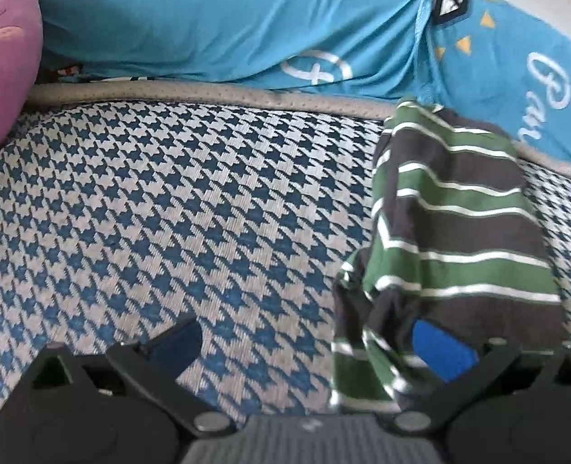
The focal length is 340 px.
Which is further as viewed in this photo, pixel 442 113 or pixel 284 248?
pixel 442 113

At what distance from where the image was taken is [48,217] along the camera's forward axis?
228mm

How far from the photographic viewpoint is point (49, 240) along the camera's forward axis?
0.709ft

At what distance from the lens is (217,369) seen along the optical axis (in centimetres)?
17.8

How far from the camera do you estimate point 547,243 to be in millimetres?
251

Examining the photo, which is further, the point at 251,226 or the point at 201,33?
the point at 201,33

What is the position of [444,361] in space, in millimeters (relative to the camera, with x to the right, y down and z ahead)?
(52, 43, 99)

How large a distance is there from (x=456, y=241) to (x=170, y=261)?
20.0cm

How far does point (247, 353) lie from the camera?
185mm

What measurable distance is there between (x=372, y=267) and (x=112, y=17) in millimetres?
392

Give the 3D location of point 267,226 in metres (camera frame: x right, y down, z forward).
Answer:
(-0.013, -0.004, 0.239)

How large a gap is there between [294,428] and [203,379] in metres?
0.133

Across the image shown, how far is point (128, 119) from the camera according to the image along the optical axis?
0.999 feet

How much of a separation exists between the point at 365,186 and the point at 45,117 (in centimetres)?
35.7

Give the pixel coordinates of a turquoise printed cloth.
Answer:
(223, 28)

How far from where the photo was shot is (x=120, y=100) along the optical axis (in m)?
0.325

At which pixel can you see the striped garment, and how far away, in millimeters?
(455,242), 224 millimeters

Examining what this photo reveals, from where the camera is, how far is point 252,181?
0.263 metres

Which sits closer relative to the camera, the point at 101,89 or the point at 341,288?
the point at 341,288
